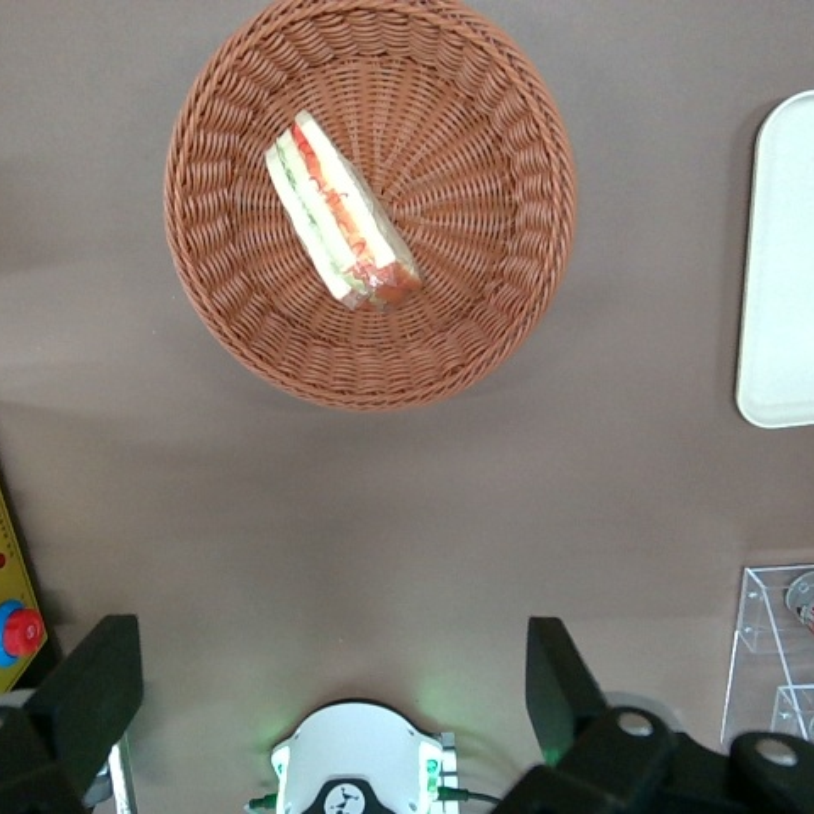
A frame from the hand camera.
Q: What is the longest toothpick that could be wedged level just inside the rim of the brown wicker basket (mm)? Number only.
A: 275
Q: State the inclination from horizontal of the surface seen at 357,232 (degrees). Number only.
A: 42
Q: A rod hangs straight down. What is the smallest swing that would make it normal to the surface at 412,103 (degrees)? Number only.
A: 4
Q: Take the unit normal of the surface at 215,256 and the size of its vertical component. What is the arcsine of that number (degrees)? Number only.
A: 31
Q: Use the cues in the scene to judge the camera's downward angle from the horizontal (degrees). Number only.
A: 69
